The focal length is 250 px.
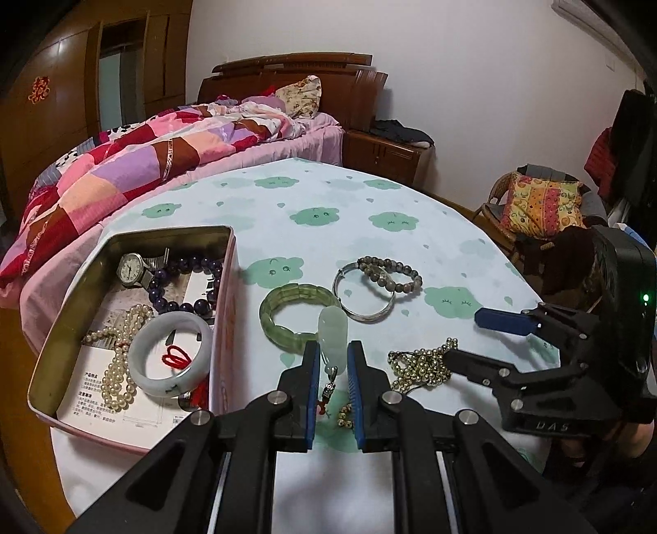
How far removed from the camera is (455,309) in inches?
9.09

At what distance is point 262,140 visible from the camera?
3.605ft

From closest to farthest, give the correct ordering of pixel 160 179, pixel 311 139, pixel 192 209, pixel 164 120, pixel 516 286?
pixel 516 286 → pixel 192 209 → pixel 160 179 → pixel 164 120 → pixel 311 139

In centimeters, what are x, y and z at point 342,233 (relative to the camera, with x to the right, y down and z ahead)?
(1.4, -6.2, 30.7)

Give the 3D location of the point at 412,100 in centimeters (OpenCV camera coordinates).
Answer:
(58.6, -132.3, 140.3)

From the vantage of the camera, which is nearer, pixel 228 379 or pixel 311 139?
pixel 228 379

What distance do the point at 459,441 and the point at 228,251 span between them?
0.640ft

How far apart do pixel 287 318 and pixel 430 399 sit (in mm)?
132

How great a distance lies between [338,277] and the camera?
247 mm

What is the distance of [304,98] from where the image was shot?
4.619ft

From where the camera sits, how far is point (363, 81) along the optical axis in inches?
51.91

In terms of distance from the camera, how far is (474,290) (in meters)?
0.251

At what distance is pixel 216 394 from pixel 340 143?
1.697m

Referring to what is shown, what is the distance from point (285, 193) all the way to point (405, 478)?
37.9cm

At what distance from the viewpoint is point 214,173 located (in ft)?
2.773

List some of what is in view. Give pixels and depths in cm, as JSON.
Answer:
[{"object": "pale green jade pendant", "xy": [334, 331], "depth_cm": 13.3}]

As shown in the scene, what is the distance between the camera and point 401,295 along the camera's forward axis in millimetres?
242

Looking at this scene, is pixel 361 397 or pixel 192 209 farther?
pixel 192 209
